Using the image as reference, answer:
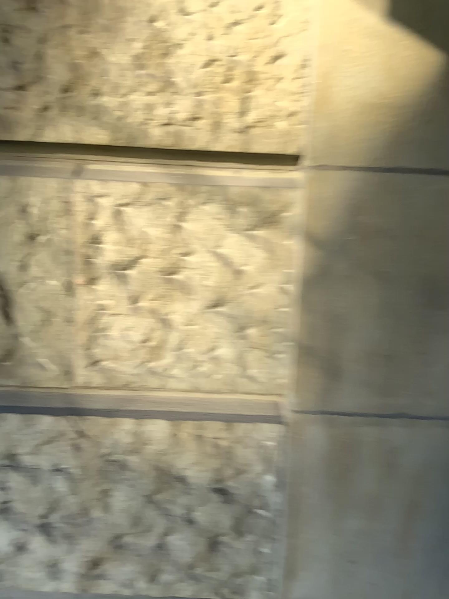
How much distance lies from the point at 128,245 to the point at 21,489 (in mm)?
612

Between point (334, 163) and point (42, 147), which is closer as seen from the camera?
point (334, 163)

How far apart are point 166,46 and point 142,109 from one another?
13cm

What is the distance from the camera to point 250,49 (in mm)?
963

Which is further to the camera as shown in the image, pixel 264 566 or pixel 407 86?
pixel 264 566

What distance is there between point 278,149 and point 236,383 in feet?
1.64

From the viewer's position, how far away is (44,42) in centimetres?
97

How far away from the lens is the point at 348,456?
3.52ft

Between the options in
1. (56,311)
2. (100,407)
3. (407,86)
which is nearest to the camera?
(407,86)

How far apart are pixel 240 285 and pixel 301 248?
148mm

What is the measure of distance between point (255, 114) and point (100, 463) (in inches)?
32.4

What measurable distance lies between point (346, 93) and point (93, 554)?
3.75 ft

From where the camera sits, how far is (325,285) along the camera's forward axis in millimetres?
1013

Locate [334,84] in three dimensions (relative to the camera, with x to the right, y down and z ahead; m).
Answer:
(0.21, -0.40, 0.95)

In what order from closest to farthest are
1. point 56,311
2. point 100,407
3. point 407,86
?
point 407,86 → point 56,311 → point 100,407

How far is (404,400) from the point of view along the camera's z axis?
1.05m

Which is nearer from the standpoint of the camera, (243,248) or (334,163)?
(334,163)

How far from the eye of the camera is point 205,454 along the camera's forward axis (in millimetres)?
1105

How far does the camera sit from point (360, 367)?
40.8 inches

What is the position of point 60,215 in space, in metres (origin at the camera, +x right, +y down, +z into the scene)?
(-0.33, -0.16, 1.02)

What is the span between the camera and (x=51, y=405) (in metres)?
1.12

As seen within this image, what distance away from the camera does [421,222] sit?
0.99 metres

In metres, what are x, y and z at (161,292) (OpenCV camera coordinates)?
(-0.13, 0.00, 1.05)
